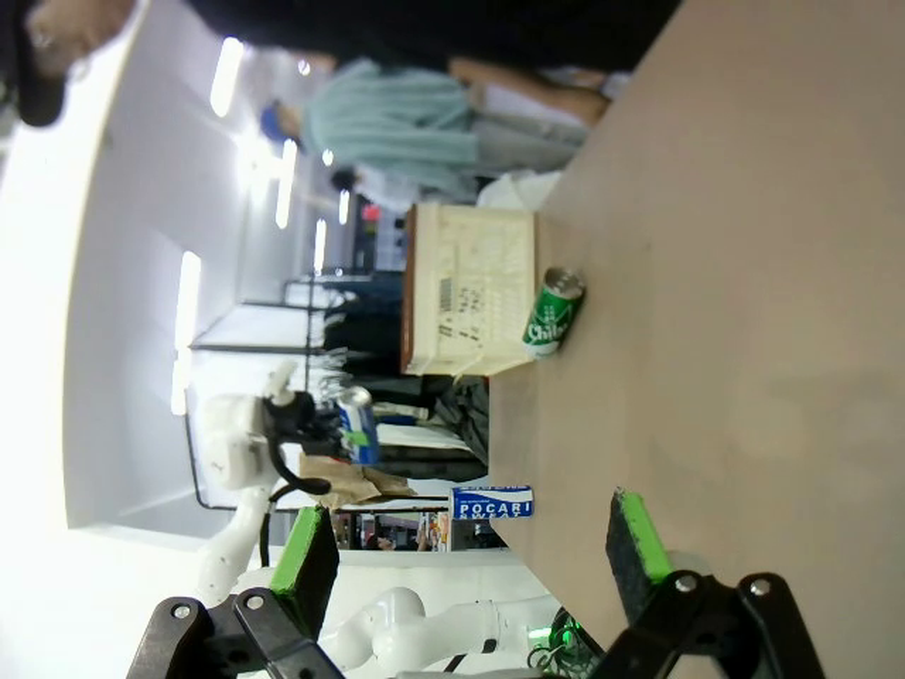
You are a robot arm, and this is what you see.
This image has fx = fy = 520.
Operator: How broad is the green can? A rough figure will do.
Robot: 0.05 m.
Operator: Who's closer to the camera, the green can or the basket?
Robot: The green can.
